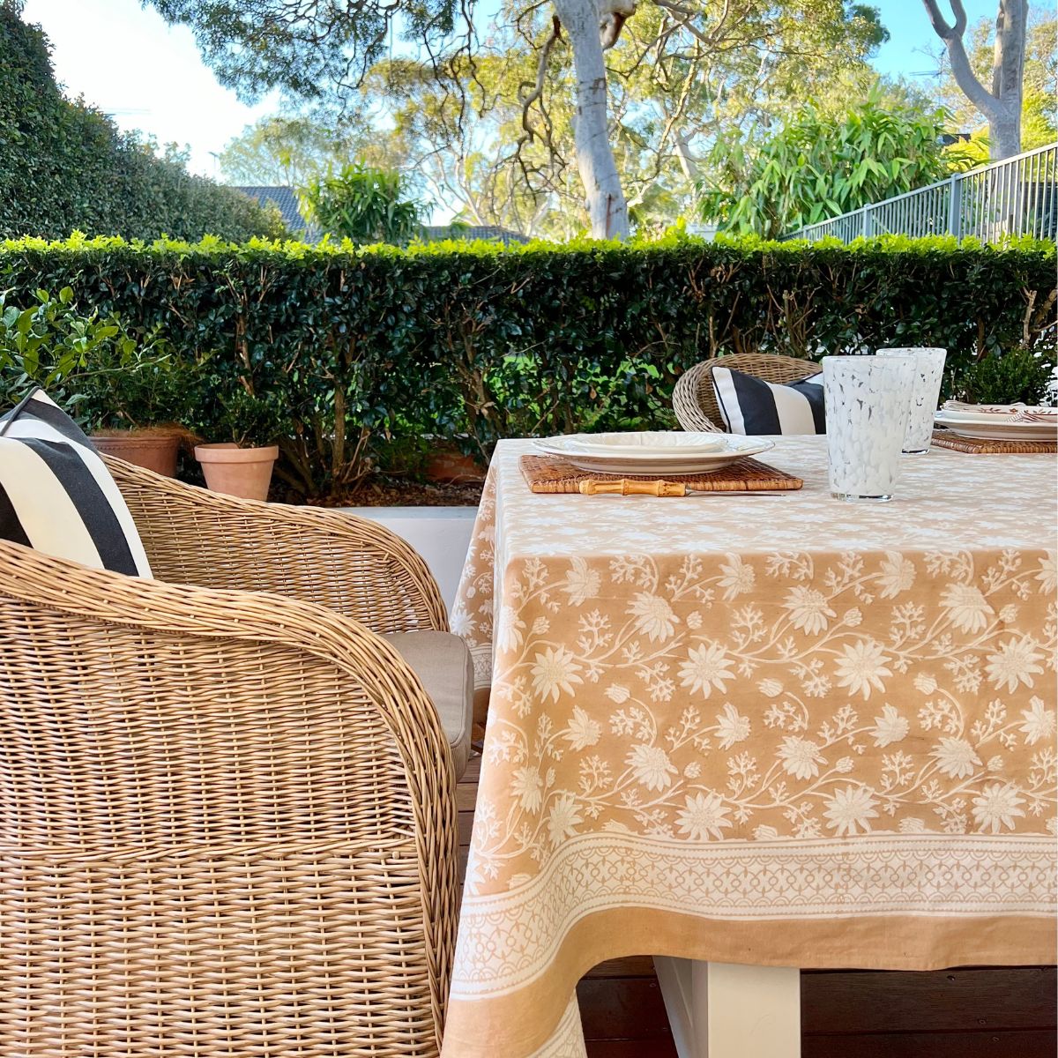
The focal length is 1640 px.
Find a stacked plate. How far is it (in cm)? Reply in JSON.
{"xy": [651, 451], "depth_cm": 204.6}
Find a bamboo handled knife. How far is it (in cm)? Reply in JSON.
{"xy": [659, 488], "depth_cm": 194.6}
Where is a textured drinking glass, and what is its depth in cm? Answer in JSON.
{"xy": [866, 422], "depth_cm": 187.6}
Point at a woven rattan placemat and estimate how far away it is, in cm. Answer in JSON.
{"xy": [712, 481], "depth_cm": 199.1}
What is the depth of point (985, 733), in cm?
161.0
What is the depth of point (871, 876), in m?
1.61
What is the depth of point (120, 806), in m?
1.70
